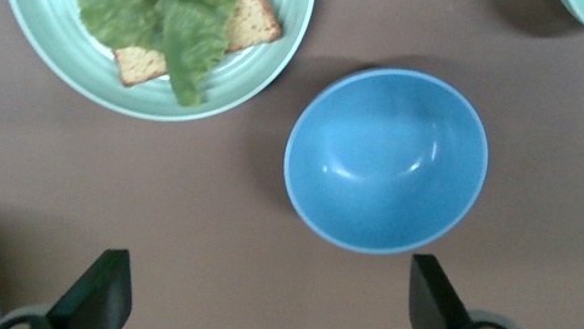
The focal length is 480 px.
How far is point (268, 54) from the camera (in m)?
0.335
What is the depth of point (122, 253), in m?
0.145
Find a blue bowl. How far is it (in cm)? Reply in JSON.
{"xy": [385, 167], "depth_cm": 37.1}
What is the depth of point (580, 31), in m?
0.346
